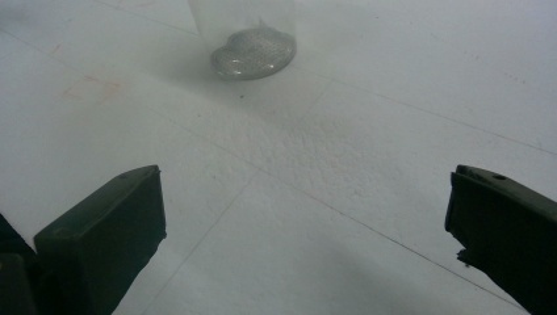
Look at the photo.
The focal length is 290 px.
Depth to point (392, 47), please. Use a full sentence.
Relative to the camera, point (392, 47) sits at a depth of 0.230 m.
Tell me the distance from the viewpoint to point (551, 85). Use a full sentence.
Looking through the camera, point (551, 85) is about 0.189 m away.
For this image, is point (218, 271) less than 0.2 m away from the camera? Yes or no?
yes
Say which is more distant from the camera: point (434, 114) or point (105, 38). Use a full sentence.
Checking point (434, 114) against point (105, 38), the farther from the camera turns out to be point (105, 38).
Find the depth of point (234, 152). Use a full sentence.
In this image, the depth of point (234, 152) is roughly 0.186 m.
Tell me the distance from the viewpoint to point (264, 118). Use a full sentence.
The camera's distance to point (264, 118) comes out to 0.200 m.
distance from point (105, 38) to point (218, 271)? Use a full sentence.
The estimated distance from point (218, 271) to point (105, 38) is 0.270 m.
